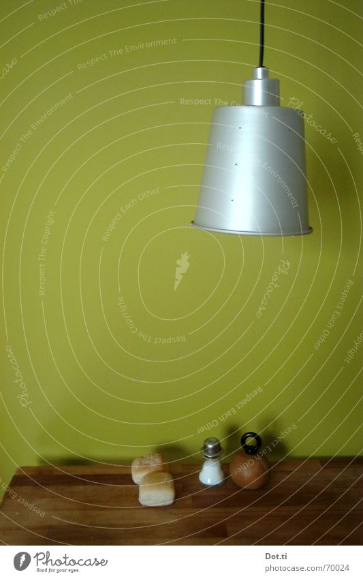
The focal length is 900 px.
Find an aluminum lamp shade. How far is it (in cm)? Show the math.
Pixel: (255, 168)
Edge pixels: (250, 234), (262, 69)
Size in the image = √((262 − 250)² + (234 − 69)²) = 165 px
Actual size ≈ 25.2 cm
Depth = focal length × actual size ÷ size in the image = 900 × 25.2 ÷ 165 = 137.5 cm
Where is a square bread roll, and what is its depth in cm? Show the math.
Pixel: (147, 466)
Edge pixels: (131, 472), (164, 459)
Size in the image = √((164 − 131)² + (472 − 459)²) = 35 px
Actual size ≈ 7.4 cm
Depth = focal length × actual size ÷ size in the image = 900 × 7.4 ÷ 35 = 190.3 cm
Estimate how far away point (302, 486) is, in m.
1.834
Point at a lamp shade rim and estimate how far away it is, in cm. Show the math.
Pixel: (254, 233)
Edge pixels: (190, 224), (311, 232)
Size in the image = √((311 − 190)² + (232 − 224)²) = 121 px
Actual size ≈ 18.8 cm
Depth = focal length × actual size ÷ size in the image = 900 × 18.8 ÷ 121 = 139.8 cm
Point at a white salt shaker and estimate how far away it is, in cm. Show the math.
Pixel: (212, 463)
Edge pixels: (212, 436), (212, 485)
Size in the image = 485 − 436 = 49 px
Actual size ≈ 9.9 cm
Depth = focal length × actual size ÷ size in the image = 900 × 9.9 ÷ 49 = 181.8 cm
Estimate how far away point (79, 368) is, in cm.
188.8
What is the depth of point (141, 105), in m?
1.772
